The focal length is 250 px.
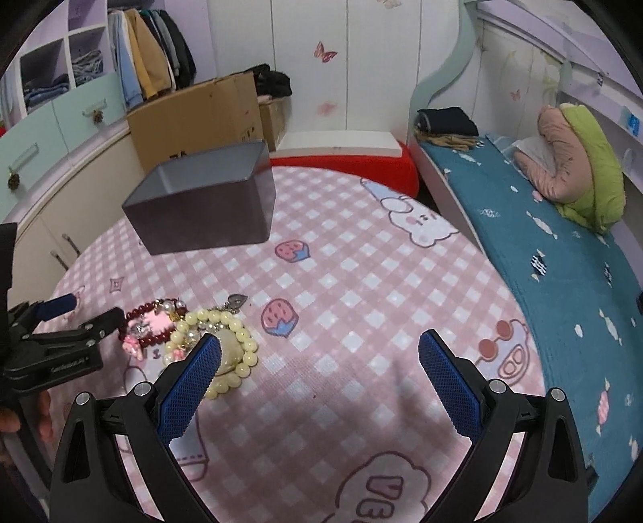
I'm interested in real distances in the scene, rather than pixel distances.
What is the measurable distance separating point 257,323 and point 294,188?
0.181 m

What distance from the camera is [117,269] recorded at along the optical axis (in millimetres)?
221

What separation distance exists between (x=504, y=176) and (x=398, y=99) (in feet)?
2.419

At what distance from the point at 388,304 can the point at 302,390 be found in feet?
0.285

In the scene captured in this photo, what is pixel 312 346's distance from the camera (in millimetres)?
160

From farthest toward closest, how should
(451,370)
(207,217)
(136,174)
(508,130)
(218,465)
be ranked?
(508,130) > (136,174) > (207,217) > (218,465) > (451,370)

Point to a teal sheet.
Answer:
(543, 225)

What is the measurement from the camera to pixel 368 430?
12.1 centimetres

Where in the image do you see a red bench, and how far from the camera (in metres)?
(346, 161), 1.131 metres

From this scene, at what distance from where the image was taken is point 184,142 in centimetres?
70.8

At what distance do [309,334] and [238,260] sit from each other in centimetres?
9.8

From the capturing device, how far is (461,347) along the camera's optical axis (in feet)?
0.485

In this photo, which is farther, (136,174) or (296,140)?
(296,140)

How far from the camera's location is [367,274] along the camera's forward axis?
0.647 ft

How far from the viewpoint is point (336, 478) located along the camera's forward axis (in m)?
0.102

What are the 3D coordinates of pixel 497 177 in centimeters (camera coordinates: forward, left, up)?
(87.2, -83.5, 41.8)

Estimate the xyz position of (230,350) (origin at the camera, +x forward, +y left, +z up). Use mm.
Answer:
(152, 57, -54)

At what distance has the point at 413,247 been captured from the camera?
214 millimetres

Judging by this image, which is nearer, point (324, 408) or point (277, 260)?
point (324, 408)
